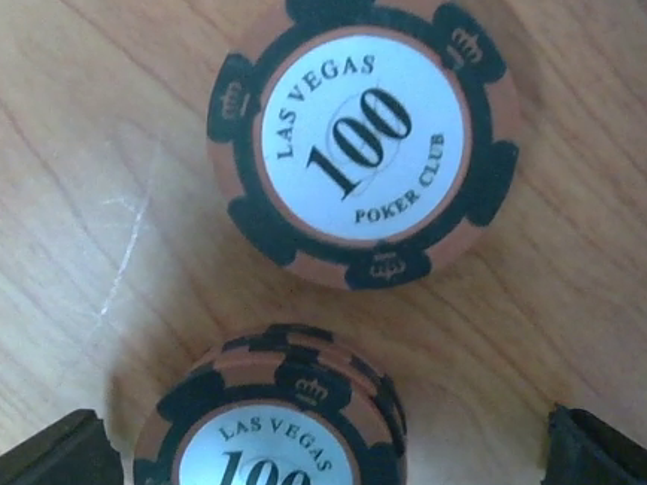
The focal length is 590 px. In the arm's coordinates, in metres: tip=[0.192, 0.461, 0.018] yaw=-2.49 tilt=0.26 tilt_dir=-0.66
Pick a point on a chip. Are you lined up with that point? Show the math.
Chip: pixel (367, 112)
Where the gripper would land: (329, 439)
Error right in the picture: about 0.004 m
Error up in the picture: about 0.052 m
Picture right, in the arm's axes = (cos(yaw), sin(yaw)) = (cos(-2.49), sin(-2.49)) = (-0.795, -0.606)
Picture up, in the arm's axes = (-sin(yaw), cos(yaw)) = (0.606, -0.795)
Move = error right * picture right + error up * picture up = 0.004 * (-0.795, -0.606) + 0.052 * (0.606, -0.795) = (0.028, -0.044) m
Target = tip + move = (0.192, 0.461) + (0.028, -0.044) = (0.220, 0.417) m
Distance to move = sqrt(0.028^2 + (-0.044)^2) = 0.052 m
Lined up (within 0.02 m)? 0.052 >= 0.02, so no
